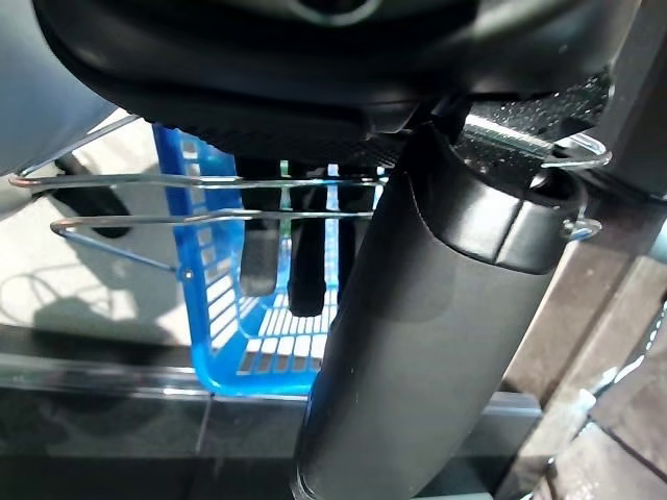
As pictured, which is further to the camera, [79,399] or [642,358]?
[642,358]

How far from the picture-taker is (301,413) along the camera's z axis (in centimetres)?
64.3

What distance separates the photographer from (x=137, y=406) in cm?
55.4

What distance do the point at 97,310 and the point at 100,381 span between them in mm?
150

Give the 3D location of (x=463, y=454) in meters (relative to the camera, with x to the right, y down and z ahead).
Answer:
(0.289, 0.499, 0.804)

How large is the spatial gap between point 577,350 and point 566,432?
0.26m

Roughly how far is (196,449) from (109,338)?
0.27 meters

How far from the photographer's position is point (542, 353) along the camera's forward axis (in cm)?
86.5

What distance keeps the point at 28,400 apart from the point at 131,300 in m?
0.20

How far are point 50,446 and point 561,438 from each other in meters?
1.11

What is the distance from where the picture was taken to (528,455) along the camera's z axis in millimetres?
870

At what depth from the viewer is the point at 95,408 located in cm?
53.7

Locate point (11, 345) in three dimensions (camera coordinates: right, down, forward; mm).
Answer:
(-549, 166, 557)

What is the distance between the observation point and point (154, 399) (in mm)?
557

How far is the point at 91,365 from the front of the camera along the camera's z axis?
0.55m

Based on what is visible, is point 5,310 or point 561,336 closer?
point 5,310

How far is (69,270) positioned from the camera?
0.60 metres

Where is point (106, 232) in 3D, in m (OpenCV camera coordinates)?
(-0.410, -0.022, 0.589)

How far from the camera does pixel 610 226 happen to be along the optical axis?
78.1cm

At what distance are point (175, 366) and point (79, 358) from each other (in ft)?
0.49
